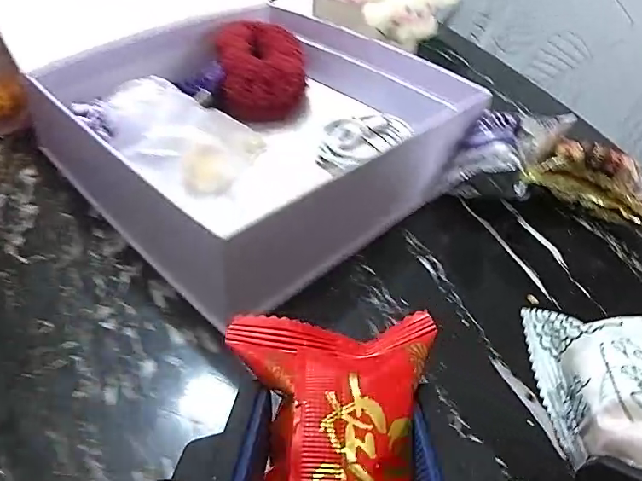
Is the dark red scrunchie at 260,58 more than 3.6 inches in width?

No

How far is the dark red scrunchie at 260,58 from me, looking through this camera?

Around 36.3 centimeters

